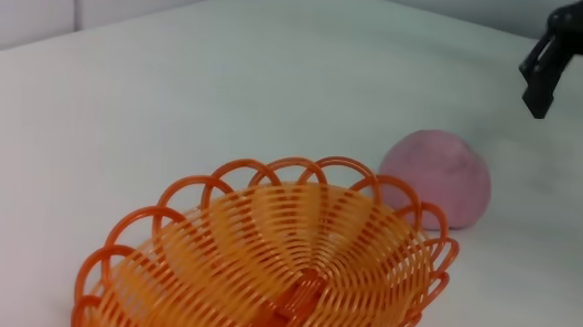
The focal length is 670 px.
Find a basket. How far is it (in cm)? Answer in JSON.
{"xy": [266, 286], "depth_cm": 29.5}
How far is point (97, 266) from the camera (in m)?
0.29
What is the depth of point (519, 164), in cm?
46.4
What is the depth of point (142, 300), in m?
0.26
